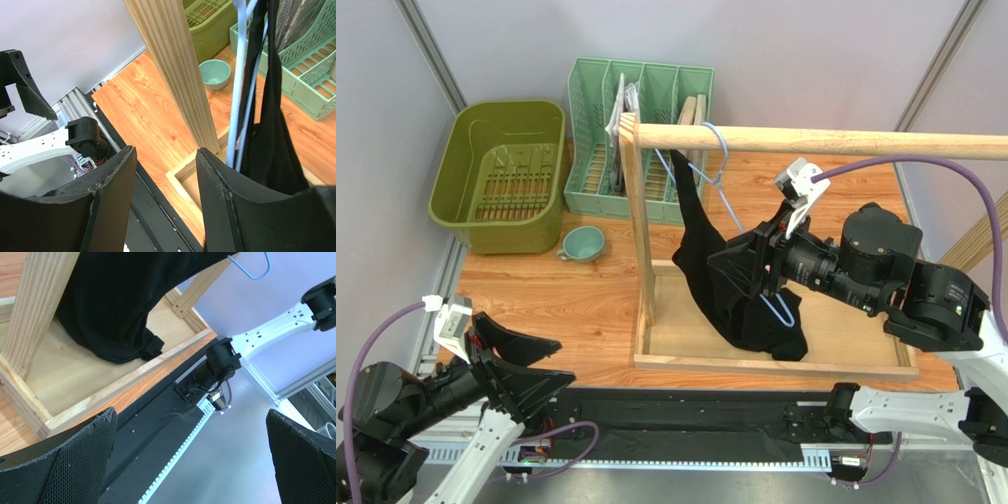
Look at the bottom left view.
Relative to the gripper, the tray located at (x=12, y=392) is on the left.
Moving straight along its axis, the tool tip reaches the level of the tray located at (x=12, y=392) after 5.9 inches.
